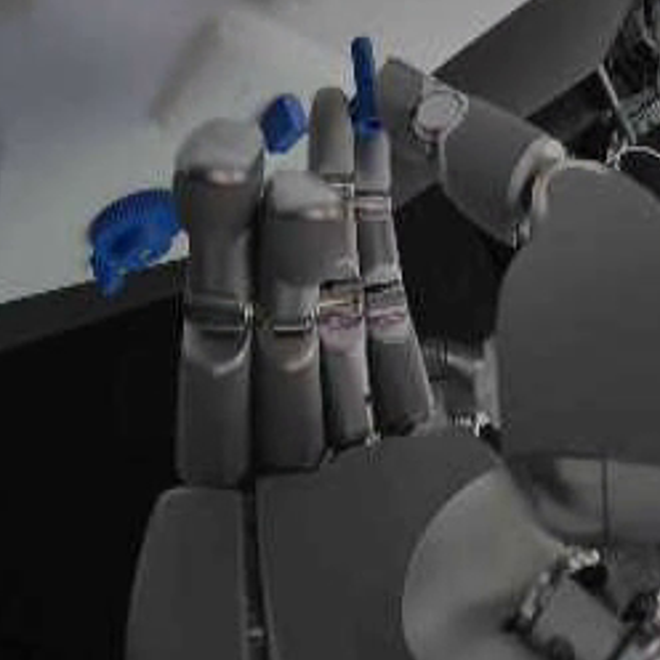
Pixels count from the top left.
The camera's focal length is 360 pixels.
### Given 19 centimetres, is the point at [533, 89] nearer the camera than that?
No

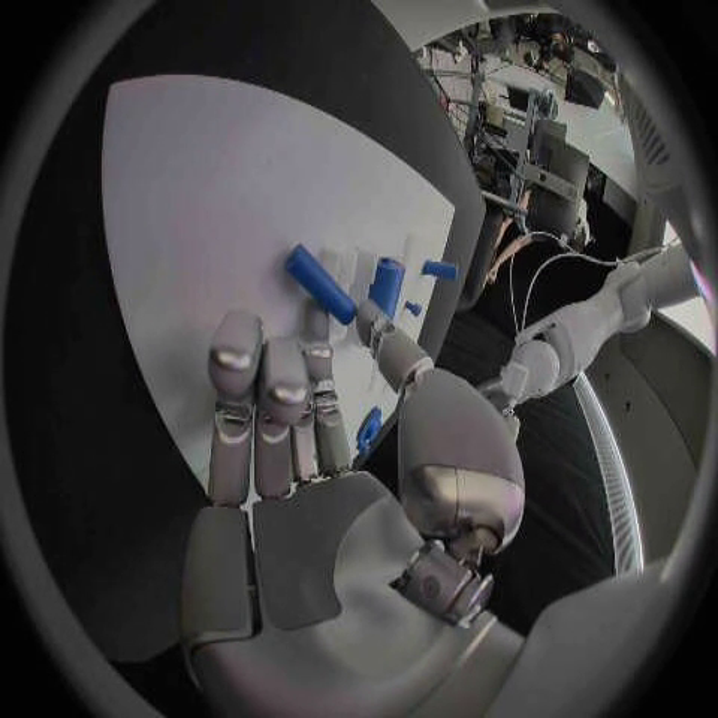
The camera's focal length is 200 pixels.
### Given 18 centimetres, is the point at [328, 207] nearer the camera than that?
Yes

